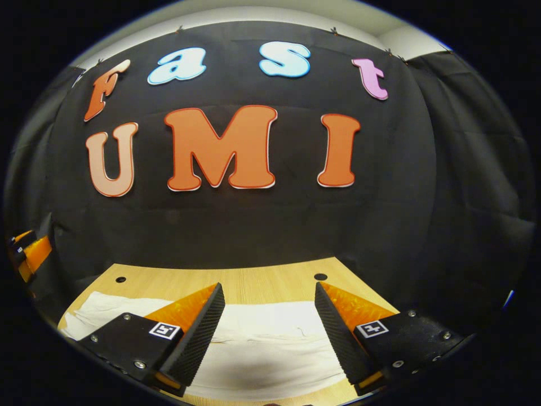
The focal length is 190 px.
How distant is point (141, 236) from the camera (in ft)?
1.86

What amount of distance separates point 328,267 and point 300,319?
0.36 meters

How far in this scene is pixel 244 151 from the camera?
550 millimetres

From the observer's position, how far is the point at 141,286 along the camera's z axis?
0.49m

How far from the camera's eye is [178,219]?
579 mm

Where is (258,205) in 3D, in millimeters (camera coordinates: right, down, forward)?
(-42, 10, 622)

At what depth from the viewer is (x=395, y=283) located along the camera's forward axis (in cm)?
68.1

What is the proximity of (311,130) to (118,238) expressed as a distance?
90.0cm

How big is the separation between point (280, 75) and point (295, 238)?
698 mm

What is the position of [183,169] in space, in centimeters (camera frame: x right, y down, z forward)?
(-27.9, -12.5, 52.7)

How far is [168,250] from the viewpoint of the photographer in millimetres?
608

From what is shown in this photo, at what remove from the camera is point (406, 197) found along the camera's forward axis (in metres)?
0.73

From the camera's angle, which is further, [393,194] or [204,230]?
[393,194]

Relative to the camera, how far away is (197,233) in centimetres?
61.1

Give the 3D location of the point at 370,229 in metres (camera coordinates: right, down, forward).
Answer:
(0.484, 0.143, 0.768)

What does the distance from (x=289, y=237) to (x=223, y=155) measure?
42.1 cm

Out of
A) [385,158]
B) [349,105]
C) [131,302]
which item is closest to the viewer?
[131,302]

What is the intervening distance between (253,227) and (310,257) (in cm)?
31.7

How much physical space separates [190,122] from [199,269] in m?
0.63

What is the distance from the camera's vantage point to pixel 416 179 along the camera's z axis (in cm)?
70.6

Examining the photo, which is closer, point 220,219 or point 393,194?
point 220,219

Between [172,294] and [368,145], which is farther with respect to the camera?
[368,145]

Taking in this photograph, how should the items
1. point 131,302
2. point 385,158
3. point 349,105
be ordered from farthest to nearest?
point 385,158 > point 349,105 > point 131,302
